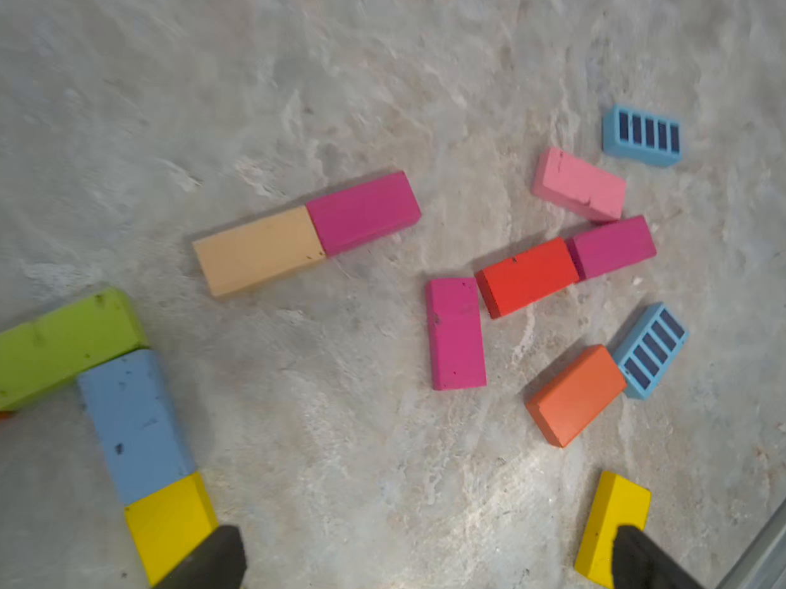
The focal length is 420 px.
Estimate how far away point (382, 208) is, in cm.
24.5
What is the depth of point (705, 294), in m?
0.315
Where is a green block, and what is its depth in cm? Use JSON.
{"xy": [54, 344], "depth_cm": 19.4}
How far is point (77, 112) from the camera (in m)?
0.226
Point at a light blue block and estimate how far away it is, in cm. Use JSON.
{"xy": [136, 428], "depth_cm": 19.7}
